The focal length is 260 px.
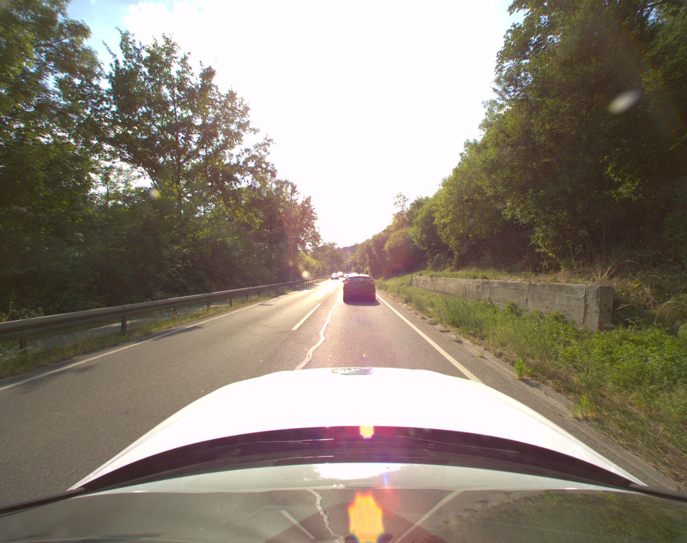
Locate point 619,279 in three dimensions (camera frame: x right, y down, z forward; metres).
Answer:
(5.65, 0.19, 5.37)

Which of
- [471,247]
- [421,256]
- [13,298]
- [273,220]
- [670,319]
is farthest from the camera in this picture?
[273,220]

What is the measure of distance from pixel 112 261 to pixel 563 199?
1660 centimetres

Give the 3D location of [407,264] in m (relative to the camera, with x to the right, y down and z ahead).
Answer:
(7.55, -0.70, 32.94)

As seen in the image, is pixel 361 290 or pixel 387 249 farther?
pixel 387 249

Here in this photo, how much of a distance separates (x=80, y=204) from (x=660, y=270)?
15577 mm

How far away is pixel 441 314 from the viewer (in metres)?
8.20

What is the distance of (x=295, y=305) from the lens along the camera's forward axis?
12616 mm

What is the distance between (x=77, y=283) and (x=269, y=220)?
23649 millimetres

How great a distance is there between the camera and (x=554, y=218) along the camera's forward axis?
27.2 ft

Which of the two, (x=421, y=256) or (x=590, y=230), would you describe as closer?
(x=590, y=230)

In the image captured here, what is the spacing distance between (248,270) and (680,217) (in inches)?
894

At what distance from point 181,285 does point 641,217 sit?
1806 centimetres

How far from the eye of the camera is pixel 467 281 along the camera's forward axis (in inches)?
413

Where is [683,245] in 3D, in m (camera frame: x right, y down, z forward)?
(6.36, -0.46, 4.88)

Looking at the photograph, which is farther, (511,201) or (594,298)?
(511,201)

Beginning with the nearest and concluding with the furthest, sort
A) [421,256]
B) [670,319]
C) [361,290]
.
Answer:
[670,319]
[361,290]
[421,256]

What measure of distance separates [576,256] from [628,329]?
4.49m

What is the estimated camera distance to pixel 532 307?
660 cm

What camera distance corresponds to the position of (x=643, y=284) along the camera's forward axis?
197 inches

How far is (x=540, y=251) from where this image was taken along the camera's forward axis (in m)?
8.23

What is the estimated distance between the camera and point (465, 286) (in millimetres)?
10618

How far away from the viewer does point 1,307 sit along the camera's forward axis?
23.3 feet
